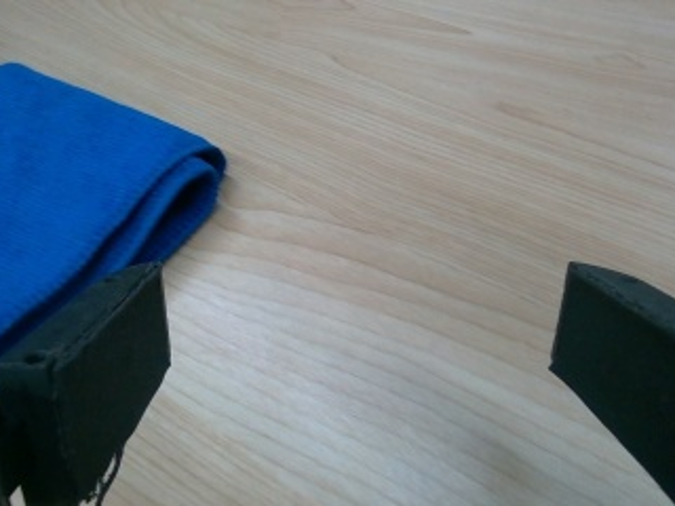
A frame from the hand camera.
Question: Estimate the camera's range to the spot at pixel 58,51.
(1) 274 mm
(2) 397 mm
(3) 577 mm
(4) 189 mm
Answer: (1) 274 mm

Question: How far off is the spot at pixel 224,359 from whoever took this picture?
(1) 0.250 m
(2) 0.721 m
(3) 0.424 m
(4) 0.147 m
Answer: (4) 0.147 m

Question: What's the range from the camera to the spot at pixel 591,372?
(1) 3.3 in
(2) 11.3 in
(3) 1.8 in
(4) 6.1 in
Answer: (1) 3.3 in

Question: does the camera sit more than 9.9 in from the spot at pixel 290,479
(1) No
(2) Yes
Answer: (1) No

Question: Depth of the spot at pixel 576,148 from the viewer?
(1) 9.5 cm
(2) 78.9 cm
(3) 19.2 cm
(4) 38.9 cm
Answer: (3) 19.2 cm

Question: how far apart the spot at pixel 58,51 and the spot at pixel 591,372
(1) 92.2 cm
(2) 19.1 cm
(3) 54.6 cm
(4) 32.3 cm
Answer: (4) 32.3 cm

